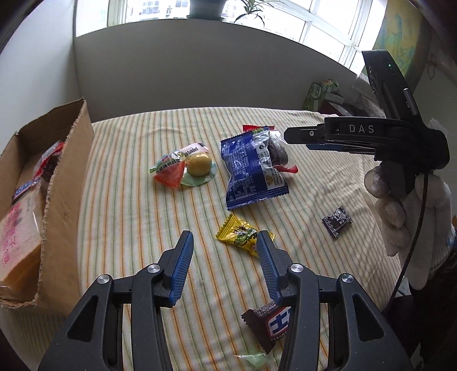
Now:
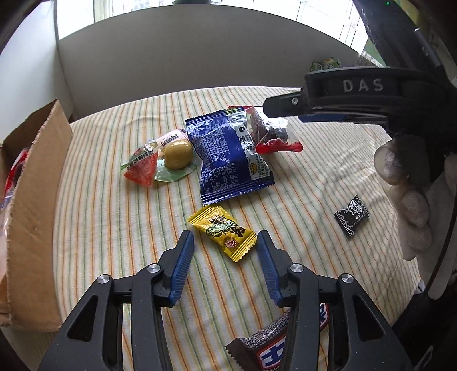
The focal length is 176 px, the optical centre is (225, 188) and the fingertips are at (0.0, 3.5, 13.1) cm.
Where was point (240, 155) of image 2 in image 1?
[257, 169]
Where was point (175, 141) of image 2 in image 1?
[197, 154]
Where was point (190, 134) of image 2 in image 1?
[223, 153]
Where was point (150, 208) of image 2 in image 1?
[176, 206]
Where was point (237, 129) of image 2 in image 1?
[257, 147]
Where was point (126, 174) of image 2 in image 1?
[155, 176]
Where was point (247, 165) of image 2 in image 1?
[263, 177]
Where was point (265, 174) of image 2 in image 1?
[279, 185]
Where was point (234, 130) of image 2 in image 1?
[255, 148]
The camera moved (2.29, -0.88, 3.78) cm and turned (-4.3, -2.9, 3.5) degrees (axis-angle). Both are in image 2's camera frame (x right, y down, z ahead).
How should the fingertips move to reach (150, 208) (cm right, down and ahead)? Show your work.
Match in image 1: (176, 206)
Lens distortion: too large to triangulate
Estimated depth ≈ 13.4 cm
Right of the camera ≈ -6.1 cm
Down from the camera ≈ 1.6 cm
From the fingertips = (right, down, depth) - fingertips = (-6.1, 1.6, 13.4) - (0.0, 3.5, 13.1) = (-6.1, -1.9, 0.3) cm
Between the fingers? no
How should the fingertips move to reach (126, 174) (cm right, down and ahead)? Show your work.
Match in image 1: (155, 176)
Lens distortion: too large to triangulate
Estimated depth ≈ 13.8 cm
Right of the camera ≈ -8.8 cm
Down from the camera ≈ -1.3 cm
From the fingertips = (right, down, depth) - fingertips = (-8.8, -1.3, 13.8) - (0.0, 3.5, 13.1) = (-8.8, -4.8, 0.7) cm
Between the fingers? no
